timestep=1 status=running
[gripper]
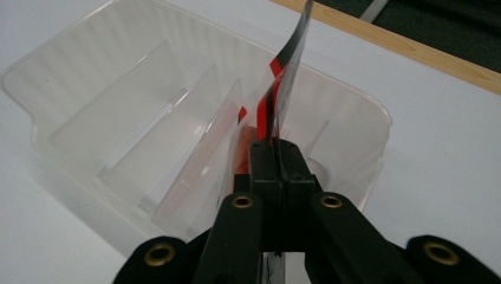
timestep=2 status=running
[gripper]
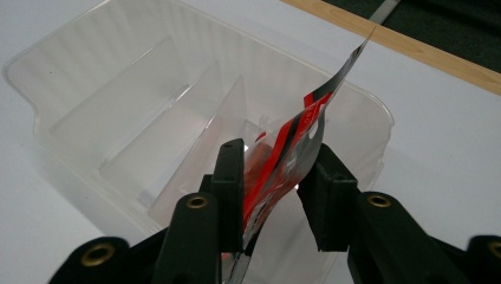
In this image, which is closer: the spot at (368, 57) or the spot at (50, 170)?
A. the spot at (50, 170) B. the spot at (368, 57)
A. the spot at (50, 170)
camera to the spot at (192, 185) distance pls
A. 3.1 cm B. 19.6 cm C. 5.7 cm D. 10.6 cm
B. 19.6 cm
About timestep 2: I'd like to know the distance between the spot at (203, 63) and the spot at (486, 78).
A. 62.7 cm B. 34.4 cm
B. 34.4 cm
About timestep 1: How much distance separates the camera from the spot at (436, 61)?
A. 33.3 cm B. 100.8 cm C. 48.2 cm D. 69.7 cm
A. 33.3 cm
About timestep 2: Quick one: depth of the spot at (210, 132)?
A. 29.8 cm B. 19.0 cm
B. 19.0 cm
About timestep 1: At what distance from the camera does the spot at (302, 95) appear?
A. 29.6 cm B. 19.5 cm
B. 19.5 cm
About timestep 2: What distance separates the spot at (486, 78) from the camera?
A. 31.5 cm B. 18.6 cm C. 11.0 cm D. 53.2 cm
A. 31.5 cm
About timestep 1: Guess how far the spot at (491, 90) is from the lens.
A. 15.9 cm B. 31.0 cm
B. 31.0 cm
